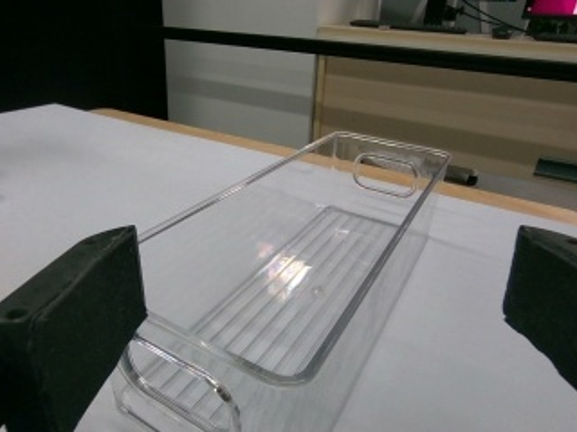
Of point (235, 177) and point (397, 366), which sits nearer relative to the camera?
point (397, 366)

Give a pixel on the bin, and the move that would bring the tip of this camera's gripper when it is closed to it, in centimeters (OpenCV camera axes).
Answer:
(294, 270), offset (-0.4, 3.3, 16.5)

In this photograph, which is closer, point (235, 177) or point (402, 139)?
point (235, 177)

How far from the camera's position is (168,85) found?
72.95 inches

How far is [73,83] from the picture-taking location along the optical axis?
1.42 m

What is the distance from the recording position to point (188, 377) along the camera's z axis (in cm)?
19.2

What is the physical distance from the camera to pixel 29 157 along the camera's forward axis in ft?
1.47

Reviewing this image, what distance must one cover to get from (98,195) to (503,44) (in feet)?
4.04

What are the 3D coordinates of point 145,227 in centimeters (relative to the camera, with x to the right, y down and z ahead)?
(-11.7, 1.0, 32.0)

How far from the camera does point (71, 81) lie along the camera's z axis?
1414 mm

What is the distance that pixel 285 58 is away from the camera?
1.52 m

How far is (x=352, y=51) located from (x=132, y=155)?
0.83m

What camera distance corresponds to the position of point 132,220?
329 mm

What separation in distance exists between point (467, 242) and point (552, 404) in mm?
158

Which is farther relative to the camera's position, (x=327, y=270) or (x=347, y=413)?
(x=327, y=270)

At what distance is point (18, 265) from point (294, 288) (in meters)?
0.19

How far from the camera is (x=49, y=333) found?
6.0cm

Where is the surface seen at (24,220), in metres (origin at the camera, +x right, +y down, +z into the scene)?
(-0.217, 0.004, 0.319)
